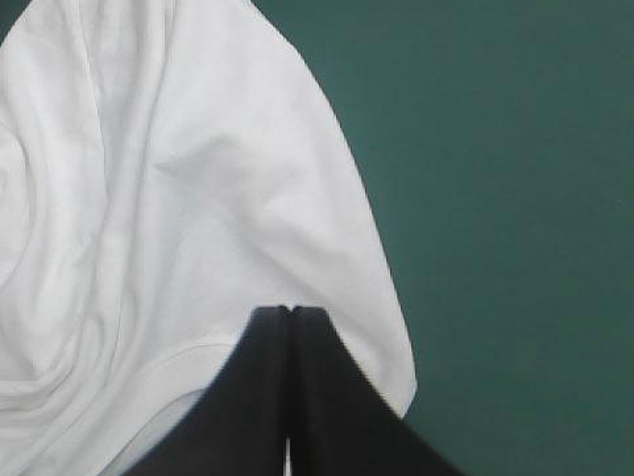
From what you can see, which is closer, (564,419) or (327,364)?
(327,364)

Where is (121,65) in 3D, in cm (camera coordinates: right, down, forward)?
(-11.1, -9.8, 36.1)

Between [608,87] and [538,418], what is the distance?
0.178 metres

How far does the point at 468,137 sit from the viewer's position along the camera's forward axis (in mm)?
353

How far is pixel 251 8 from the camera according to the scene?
0.370 m

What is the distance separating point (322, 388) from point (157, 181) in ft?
0.897

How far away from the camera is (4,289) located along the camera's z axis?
0.333 meters

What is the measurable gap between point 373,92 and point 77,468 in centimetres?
24.3

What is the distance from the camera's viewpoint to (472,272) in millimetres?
337

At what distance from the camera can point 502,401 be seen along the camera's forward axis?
12.71 inches

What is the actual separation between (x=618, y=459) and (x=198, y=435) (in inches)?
11.48

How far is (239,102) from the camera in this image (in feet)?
1.169

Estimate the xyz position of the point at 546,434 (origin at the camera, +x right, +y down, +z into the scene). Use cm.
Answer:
(10.6, 9.0, 31.9)

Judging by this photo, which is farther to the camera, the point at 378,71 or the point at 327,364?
the point at 378,71

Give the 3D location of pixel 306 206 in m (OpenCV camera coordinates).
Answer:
(-0.006, -0.017, 0.343)

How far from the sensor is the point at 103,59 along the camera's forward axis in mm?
361

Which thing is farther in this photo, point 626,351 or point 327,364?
point 626,351

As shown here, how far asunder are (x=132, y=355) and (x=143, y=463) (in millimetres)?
264

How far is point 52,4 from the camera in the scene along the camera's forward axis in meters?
0.368

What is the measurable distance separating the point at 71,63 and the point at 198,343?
175mm

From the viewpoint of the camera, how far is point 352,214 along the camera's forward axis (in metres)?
0.343
